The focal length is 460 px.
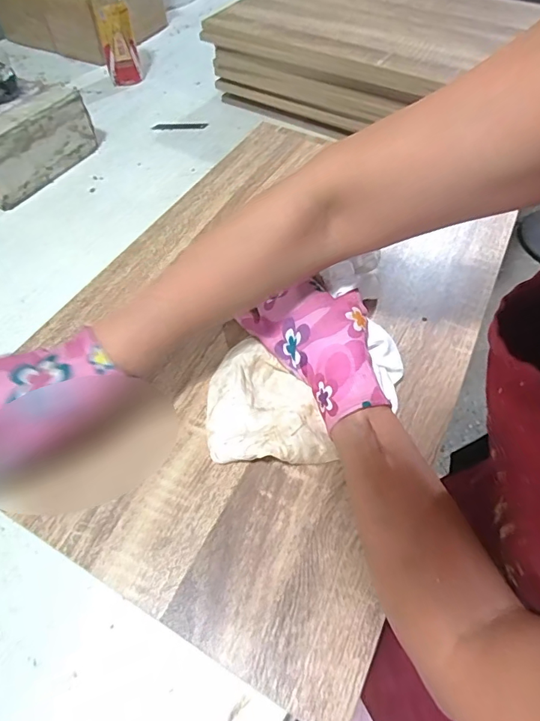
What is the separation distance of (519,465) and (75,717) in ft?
1.217

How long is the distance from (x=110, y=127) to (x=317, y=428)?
750mm

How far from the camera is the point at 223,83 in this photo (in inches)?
32.79

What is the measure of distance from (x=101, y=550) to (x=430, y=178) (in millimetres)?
327

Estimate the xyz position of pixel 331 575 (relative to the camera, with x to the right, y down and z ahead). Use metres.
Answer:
(0.042, 0.148, 0.326)

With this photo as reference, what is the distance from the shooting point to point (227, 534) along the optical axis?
13.32 inches

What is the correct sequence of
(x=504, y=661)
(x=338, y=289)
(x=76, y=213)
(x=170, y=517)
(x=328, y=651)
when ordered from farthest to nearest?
(x=76, y=213) → (x=338, y=289) → (x=170, y=517) → (x=328, y=651) → (x=504, y=661)

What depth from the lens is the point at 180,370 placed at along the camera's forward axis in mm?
414

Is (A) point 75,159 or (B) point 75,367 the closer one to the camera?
(B) point 75,367

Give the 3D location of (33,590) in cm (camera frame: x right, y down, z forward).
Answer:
(-20.8, 20.0, 40.3)

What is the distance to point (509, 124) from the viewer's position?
8.53 inches

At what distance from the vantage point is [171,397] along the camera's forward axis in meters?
0.399

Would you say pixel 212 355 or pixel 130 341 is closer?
pixel 130 341

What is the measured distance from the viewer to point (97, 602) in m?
0.398

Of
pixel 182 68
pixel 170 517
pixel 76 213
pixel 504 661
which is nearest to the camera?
pixel 504 661

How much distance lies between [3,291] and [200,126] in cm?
47.6

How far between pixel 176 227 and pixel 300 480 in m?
0.323

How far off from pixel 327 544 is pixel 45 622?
252mm

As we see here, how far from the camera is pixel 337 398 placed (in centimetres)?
35.1

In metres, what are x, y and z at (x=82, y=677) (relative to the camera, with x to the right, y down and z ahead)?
(-0.150, 0.251, 0.371)

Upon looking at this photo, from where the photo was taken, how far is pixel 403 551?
0.282 metres

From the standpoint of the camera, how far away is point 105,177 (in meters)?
0.732

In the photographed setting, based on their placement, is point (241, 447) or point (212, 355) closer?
point (241, 447)
